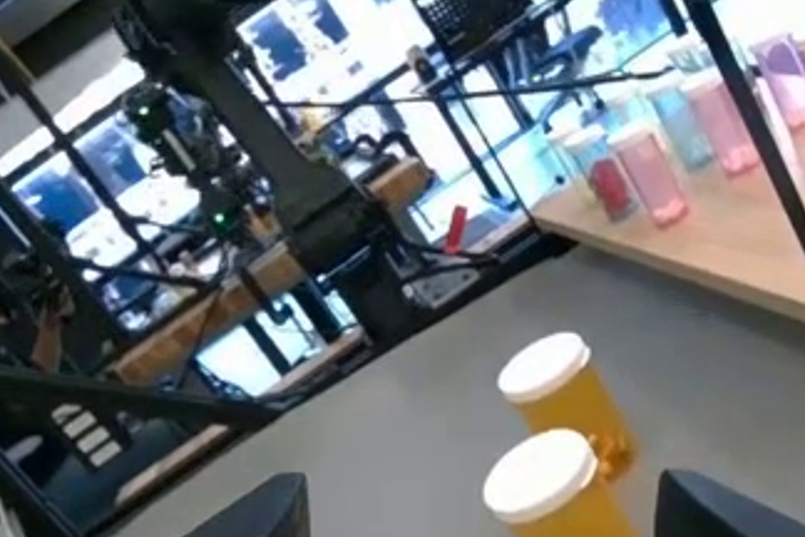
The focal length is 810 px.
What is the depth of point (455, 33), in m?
3.038
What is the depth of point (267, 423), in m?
0.821
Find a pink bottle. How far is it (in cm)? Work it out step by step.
Pixel: (709, 105)
Edge pixels: (698, 76), (745, 169)
Size in the image = √((745 - 698)² + (169 - 76)²) = 104 px
Real size ≈ 6.4 cm
Depth = focal length · real size / size in the image = 810 · 6.4 / 104 = 49.8 cm
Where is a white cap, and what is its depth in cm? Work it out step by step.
Pixel: (542, 471)
Edge pixels: (491, 508), (588, 443)
Size in the image = √((588 - 491)² + (508 - 443)²) = 117 px
Real size ≈ 4.5 cm
Depth = focal length · real size / size in the image = 810 · 4.5 / 117 = 31.2 cm
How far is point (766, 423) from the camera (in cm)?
36.9
